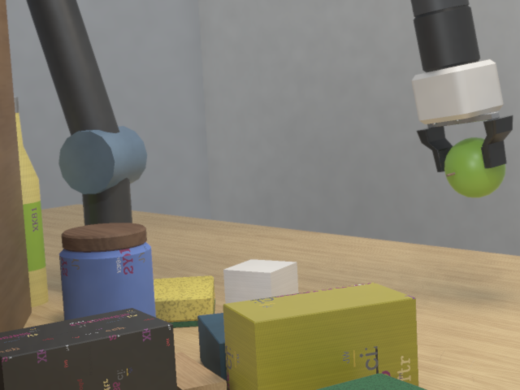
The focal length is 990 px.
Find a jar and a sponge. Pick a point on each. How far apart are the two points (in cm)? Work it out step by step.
Jar: at (106, 270), depth ≈ 88.6 cm
Sponge: at (184, 299), depth ≈ 97.0 cm
Gap in the image plane ≈ 7.2 cm
Depth gap = 97.0 − 88.6 = 8.4 cm
Distance = √(gap in the image plane² + depth gap²) = √(7.2² + 8.4²) = 11.1 cm
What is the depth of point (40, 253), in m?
1.104
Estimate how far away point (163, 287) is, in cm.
102.3
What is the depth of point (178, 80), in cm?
437.6
